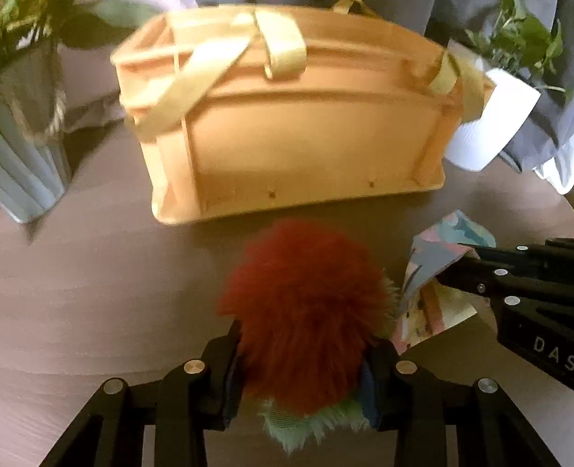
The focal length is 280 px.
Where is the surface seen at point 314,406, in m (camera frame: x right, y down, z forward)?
(0.009, 0.058, 0.080)

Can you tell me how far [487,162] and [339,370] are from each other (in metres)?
0.387

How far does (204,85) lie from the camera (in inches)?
4.98

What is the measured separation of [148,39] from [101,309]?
0.198m

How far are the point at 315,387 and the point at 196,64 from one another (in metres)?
0.147

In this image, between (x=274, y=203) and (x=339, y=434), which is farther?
(x=274, y=203)

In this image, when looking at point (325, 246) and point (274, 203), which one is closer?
point (325, 246)

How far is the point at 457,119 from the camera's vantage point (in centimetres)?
19.5

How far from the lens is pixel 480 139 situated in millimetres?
278

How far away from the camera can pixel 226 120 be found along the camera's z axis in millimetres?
167

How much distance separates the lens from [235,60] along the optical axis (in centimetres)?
12.0

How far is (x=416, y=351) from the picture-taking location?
17.4 centimetres

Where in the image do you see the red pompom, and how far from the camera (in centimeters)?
(307,308), 9.1 centimeters

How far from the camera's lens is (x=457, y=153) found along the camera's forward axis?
0.314 metres

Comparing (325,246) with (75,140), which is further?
(75,140)

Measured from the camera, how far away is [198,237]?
218 mm

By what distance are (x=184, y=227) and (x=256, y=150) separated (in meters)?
0.087

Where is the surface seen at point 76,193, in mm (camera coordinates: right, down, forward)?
(-227, -46, 237)
